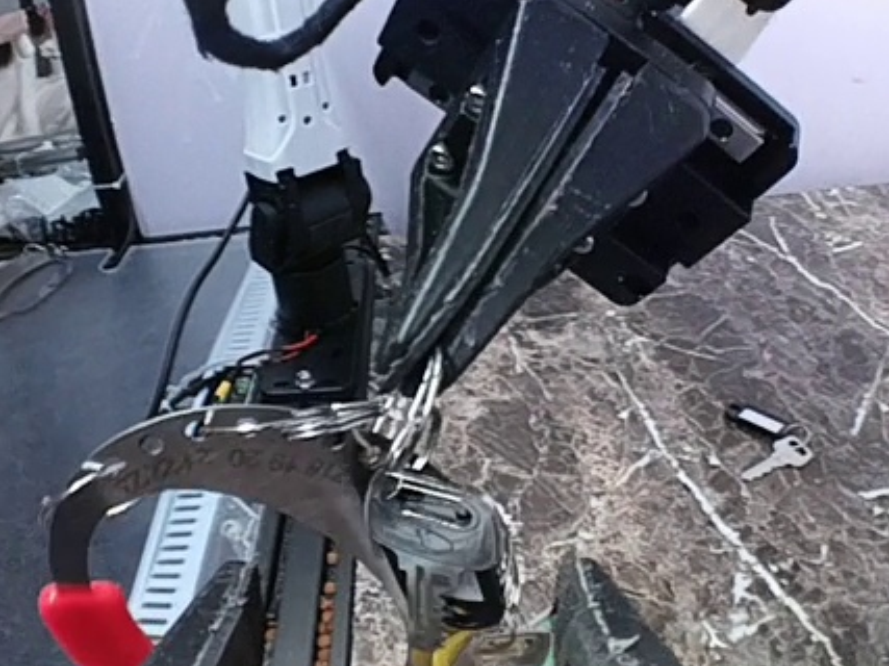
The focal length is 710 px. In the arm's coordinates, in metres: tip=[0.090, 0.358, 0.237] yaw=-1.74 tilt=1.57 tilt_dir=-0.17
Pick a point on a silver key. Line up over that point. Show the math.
Silver key: pixel (792, 450)
Spot straight below the gripper: below the image
Error right in the image ≈ 0.219 m
Error up in the image ≈ 0.232 m
Image right, in the arm's axes = (cos(yaw), sin(yaw)) = (cos(-1.74), sin(-1.74)) = (-0.168, -0.986)
Image up, in the arm's axes = (-sin(yaw), cos(yaw)) = (0.986, -0.168)
Move = error right · image right + error up · image up = 0.219 · (-0.168, -0.986) + 0.232 · (0.986, -0.168) = (0.192, -0.255) m
New position = tip + move = (0.090, 0.358) + (0.192, -0.255) = (0.282, 0.103) m
Distance to move = √(0.192² + (-0.255)²) = 0.319 m
Lined up before moving (within 0.02 m)? 0.319 ≥ 0.02, so no
